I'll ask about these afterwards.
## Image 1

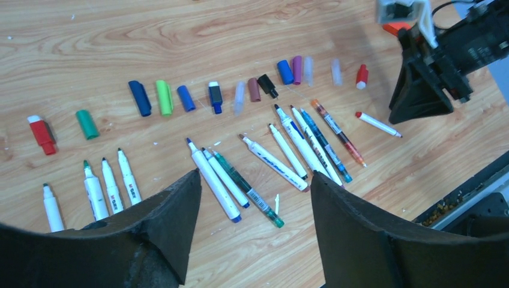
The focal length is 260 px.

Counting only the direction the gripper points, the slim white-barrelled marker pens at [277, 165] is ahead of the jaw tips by 4.1 inches.
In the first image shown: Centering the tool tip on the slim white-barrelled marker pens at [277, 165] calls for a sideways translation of 0.9 inches to the right.
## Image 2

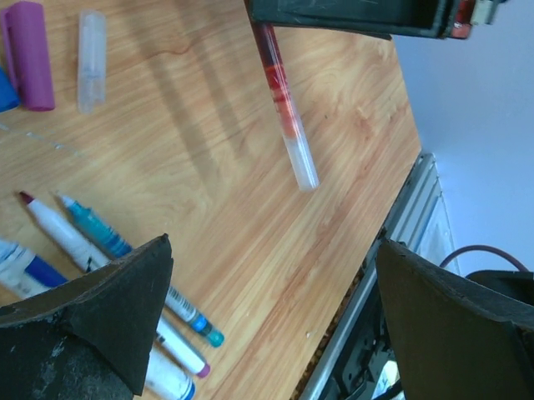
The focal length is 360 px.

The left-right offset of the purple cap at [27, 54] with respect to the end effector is 3.8 inches to the left.
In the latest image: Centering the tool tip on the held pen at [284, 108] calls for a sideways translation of 0.2 inches to the right.
